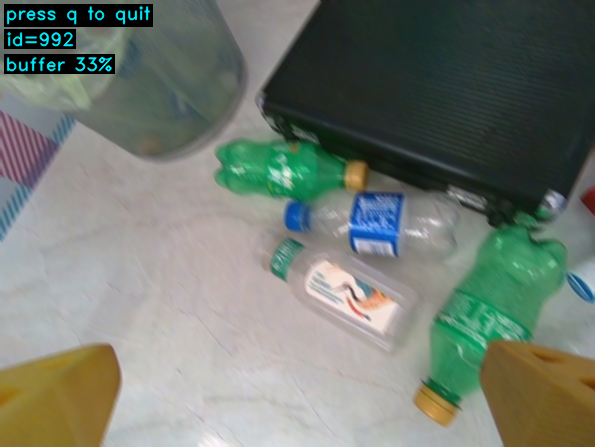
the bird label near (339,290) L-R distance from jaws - Right: 0.036 m
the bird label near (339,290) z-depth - 0.299 m
